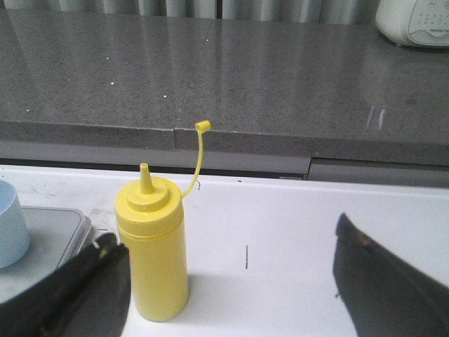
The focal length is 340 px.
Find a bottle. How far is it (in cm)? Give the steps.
Location: (149, 203)
Edges: (116, 212), (183, 221)
Apparent span = sqrt((183 - 116)**2 + (221 - 212)**2) = 68 px
True span ~ 6.1 cm
Depth = focal length * true span / apparent span = 340 * 6.1 / 68 = 30.5 cm
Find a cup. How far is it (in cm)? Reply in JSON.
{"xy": [15, 238], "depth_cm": 38.1}
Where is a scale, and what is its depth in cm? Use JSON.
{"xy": [59, 232], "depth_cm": 44.0}
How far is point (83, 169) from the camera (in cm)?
60.4
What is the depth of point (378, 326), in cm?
8.6
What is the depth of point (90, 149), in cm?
58.2
